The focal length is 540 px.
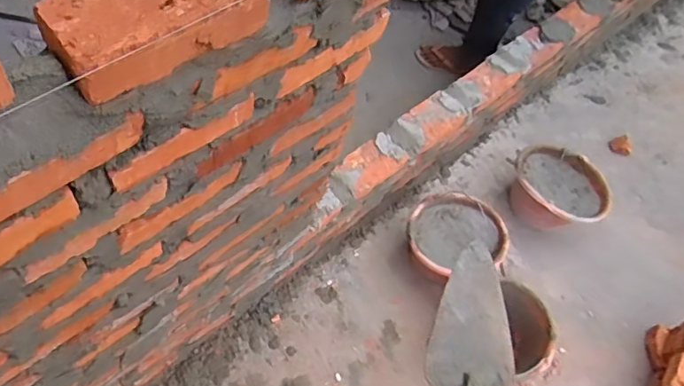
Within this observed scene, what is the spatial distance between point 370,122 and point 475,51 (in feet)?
1.424

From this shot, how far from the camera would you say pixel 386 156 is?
4.621 ft

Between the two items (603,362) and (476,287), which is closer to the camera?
(476,287)

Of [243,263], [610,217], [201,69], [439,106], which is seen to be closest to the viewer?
[201,69]

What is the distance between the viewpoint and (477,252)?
0.629 meters

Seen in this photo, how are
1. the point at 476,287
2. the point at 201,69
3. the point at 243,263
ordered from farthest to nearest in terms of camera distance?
the point at 243,263 > the point at 476,287 > the point at 201,69

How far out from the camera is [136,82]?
444 millimetres

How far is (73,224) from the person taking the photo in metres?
0.522

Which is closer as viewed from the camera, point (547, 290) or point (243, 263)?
point (243, 263)

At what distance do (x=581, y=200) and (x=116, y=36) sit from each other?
148.9 cm

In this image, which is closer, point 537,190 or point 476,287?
point 476,287

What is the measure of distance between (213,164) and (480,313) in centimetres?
34.3

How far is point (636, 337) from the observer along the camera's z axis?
64.49 inches

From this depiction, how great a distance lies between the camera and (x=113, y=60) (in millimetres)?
407

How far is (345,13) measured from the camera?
0.632m

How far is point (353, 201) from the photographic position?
134.3cm

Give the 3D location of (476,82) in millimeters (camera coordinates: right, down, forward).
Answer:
(363, -315, 1601)

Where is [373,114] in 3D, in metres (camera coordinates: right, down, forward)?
(0.094, -0.259, 1.815)

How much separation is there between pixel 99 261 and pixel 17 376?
0.757ft

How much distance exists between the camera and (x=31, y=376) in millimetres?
726

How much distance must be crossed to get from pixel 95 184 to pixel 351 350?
104.9cm

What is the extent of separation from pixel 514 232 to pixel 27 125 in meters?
1.483

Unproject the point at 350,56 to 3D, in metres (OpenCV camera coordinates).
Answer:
(0.009, -0.180, 0.716)
